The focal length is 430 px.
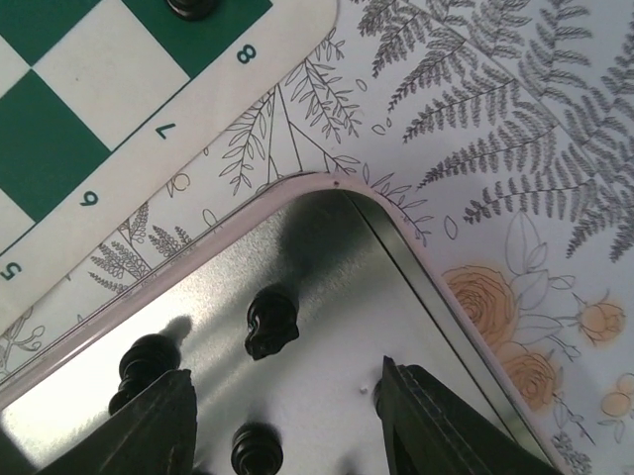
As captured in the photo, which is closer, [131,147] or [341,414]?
[131,147]

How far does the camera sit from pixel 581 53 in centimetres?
16.0

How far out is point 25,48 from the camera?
5.25 inches

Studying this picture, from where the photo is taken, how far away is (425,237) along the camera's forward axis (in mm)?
163

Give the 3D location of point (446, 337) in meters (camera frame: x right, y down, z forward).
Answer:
(0.050, 0.039, 0.168)

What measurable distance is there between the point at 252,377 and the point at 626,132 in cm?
17.0

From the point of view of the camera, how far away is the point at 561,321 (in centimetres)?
17.7

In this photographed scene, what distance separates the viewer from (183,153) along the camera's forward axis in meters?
0.146

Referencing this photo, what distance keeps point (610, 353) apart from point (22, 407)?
23.4 cm

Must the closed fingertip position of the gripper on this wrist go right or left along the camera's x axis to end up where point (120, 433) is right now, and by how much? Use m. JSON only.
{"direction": "left", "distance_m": 0.025}

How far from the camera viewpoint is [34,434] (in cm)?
15.3

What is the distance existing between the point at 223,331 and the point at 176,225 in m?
0.043

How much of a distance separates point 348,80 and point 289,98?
0.070 ft

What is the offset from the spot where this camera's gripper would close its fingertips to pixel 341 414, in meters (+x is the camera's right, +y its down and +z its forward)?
(0.014, 0.035, 0.073)

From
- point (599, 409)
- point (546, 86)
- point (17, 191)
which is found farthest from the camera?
point (599, 409)

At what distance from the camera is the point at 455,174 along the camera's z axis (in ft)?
0.529

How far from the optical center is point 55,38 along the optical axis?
0.134m

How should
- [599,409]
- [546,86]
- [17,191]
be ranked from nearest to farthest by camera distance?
[17,191] → [546,86] → [599,409]

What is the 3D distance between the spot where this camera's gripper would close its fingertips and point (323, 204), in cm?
7.4

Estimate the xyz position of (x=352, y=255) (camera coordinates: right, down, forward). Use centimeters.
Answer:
(1.3, 0.7, 15.8)

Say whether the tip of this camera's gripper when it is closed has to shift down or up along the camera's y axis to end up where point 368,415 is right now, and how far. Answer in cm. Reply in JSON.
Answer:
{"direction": "down", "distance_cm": 3.6}

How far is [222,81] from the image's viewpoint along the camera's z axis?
144 mm

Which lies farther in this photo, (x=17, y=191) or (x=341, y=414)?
(x=341, y=414)

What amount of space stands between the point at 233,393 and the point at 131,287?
0.056m

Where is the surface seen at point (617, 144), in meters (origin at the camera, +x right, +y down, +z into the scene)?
(0.114, -0.035, 0.168)

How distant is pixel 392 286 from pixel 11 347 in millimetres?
144
